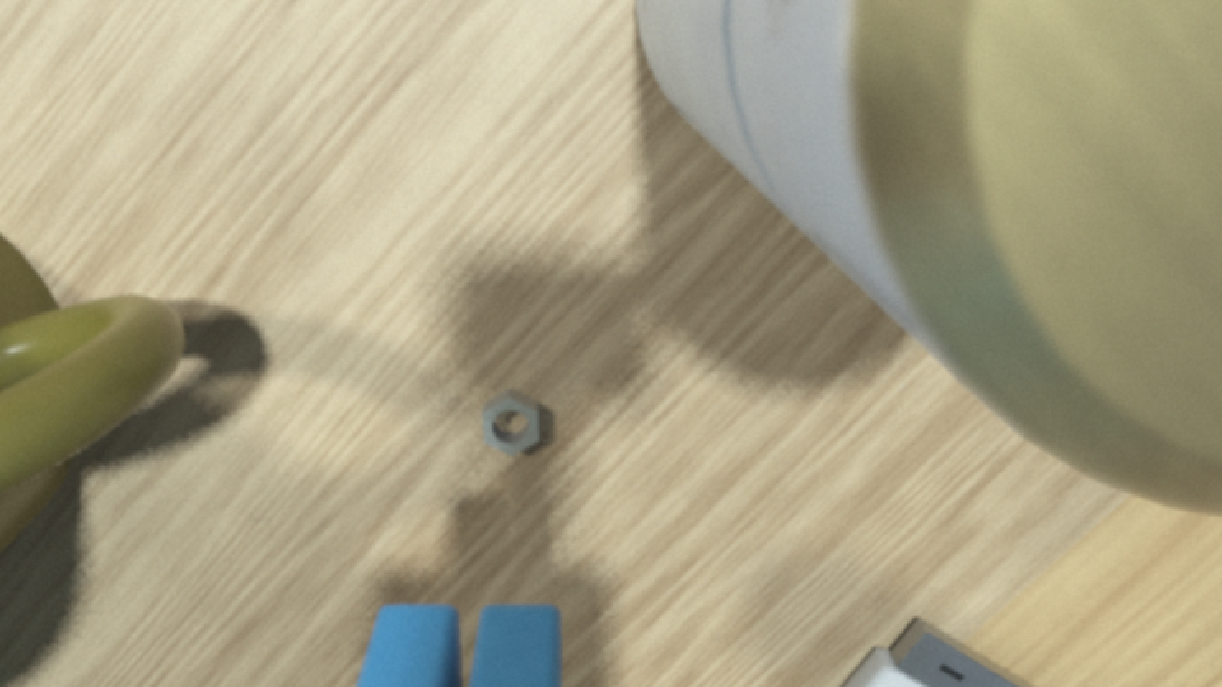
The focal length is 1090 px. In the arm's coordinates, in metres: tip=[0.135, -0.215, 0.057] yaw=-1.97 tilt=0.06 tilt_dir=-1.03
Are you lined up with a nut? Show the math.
Nut: pixel (506, 439)
Where the gripper would land: (503, 402)
Offset right in the image ≈ 0.000 m
Offset up in the image ≈ -0.005 m
Image right, in the arm's axes = (cos(yaw), sin(yaw)) = (cos(-1.97), sin(-1.97)) = (-0.389, -0.921)
Image up, in the arm's axes = (-sin(yaw), cos(yaw)) = (0.921, -0.389)
Move = offset right × image right + offset up × image up = 0.000 × (-0.389, -0.921) + (-0.005) × (0.921, -0.389) = (-0.005, 0.002) m
New position = tip + move = (0.135, -0.215) + (-0.005, 0.002) = (0.130, -0.213) m
Distance to move = √((-0.005)² + 0.002²) = 0.005 m
Lined up (within 0.02 m)? 0.005 < 0.02, so yes
